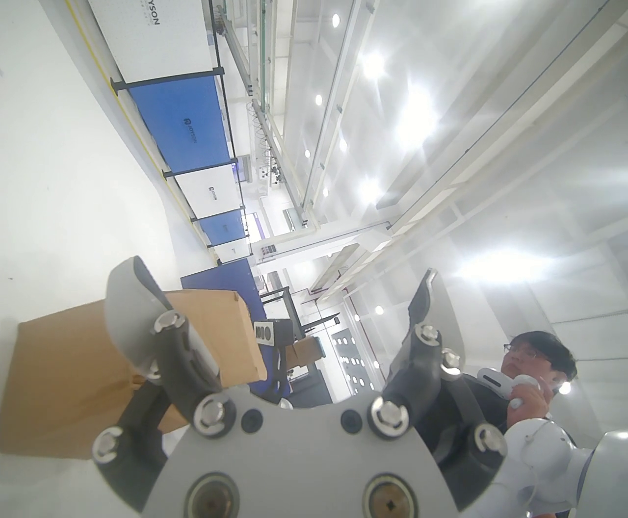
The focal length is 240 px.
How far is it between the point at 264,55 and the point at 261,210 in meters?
3.669

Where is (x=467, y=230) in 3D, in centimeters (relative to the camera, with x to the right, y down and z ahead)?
(341.9, -58.0, 485.7)

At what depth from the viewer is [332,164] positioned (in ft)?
19.506

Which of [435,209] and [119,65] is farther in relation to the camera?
[435,209]

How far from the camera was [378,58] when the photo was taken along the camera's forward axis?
3.855 metres

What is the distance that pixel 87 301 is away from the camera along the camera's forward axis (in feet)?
0.753

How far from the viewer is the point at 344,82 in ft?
13.955

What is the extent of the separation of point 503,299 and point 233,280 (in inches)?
222.37

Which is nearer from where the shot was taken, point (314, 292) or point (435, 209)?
point (435, 209)

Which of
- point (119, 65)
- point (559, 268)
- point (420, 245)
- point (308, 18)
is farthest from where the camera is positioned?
point (420, 245)

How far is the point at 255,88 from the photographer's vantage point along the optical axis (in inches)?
233.60

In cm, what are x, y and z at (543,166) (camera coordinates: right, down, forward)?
(390.2, -150.0, 355.1)

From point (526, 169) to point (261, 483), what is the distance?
5.557 m

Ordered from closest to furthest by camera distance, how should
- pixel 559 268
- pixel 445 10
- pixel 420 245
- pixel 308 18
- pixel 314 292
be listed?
1. pixel 445 10
2. pixel 559 268
3. pixel 308 18
4. pixel 420 245
5. pixel 314 292

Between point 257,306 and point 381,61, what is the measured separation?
4.966m

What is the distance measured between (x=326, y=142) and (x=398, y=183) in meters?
1.913

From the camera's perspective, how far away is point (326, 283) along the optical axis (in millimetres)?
8358

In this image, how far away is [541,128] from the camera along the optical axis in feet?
11.328

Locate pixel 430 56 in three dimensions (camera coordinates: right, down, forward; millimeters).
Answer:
(1964, -3174, 3464)

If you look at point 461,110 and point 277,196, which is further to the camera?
point 277,196

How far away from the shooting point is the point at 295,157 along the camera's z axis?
673.3cm

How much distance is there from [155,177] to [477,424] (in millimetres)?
3824

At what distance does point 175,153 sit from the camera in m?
3.277
